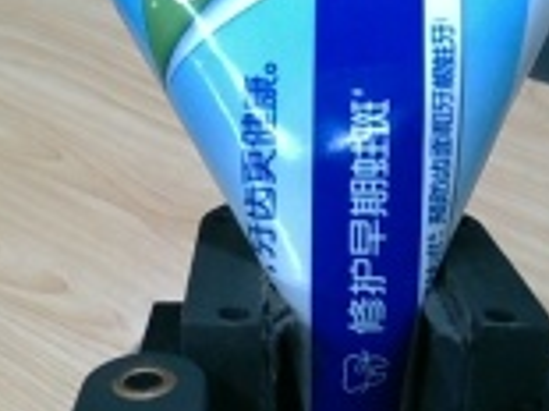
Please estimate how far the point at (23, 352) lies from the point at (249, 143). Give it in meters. That's roughly 0.269 meters.
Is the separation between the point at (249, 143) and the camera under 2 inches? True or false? false
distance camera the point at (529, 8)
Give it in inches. Roughly 3.3 inches.
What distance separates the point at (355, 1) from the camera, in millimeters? Somewhere near 83 millimeters.
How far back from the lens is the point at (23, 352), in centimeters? Around 32.4 centimeters.
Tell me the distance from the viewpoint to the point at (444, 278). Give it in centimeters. 9.0 centimeters, roughly.
